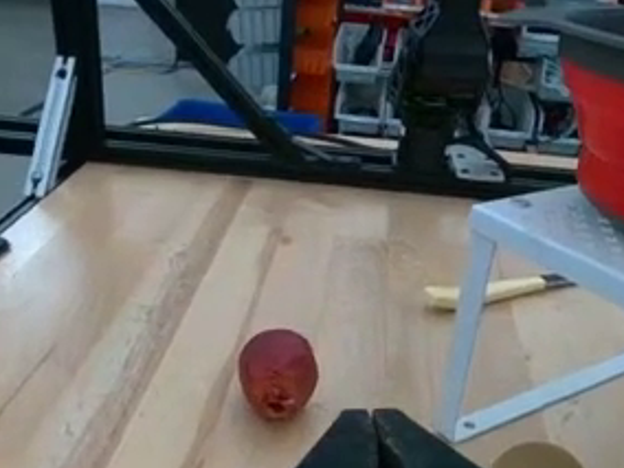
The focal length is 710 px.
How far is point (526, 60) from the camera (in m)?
2.168
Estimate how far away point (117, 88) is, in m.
3.902
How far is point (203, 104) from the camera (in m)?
2.589
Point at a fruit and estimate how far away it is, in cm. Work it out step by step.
Location: (275, 357)
Edges: (277, 330), (277, 418)
Apparent span = 418 − 330 = 88 px
True span ≈ 4.9 cm
Distance = focal length × true span / apparent span = 710 × 4.9 / 88 = 39.5 cm
